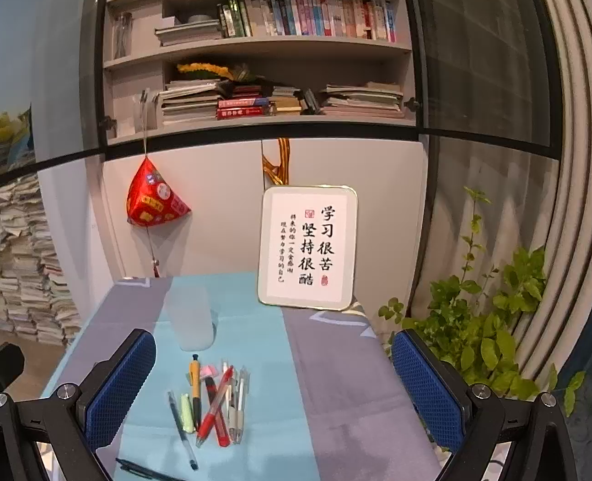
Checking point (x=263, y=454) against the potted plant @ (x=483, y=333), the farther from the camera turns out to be the potted plant @ (x=483, y=333).
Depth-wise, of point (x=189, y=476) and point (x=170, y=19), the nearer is point (x=189, y=476).
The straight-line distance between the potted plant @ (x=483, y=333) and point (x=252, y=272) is fifty-nine centimetres.
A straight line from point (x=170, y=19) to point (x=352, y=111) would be sixty-nine centimetres long.
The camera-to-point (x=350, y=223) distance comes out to fifty-four centimetres.
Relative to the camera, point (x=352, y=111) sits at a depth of eighty-seven centimetres.
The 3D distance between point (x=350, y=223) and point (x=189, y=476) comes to forty-nine centimetres.
